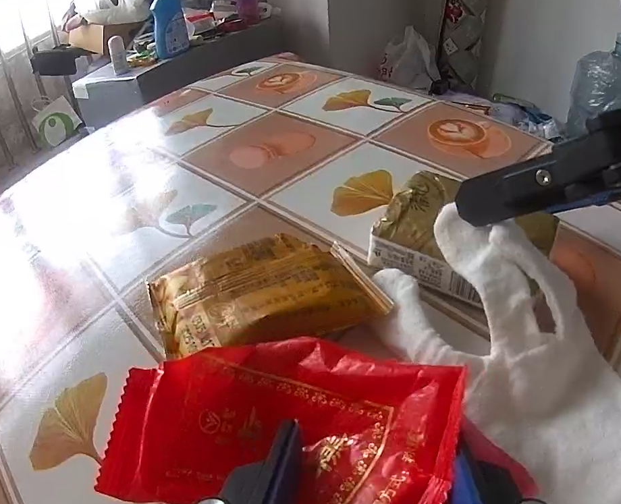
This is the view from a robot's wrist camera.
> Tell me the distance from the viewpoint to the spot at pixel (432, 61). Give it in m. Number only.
1.410
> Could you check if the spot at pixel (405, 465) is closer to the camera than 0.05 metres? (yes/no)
No
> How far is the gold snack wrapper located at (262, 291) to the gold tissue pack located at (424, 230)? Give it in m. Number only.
0.068
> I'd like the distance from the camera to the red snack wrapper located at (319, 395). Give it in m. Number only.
0.107
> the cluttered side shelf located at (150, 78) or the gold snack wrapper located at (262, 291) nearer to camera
gold snack wrapper
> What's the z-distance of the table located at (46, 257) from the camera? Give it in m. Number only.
0.234
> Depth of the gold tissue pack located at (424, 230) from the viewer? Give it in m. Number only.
0.163
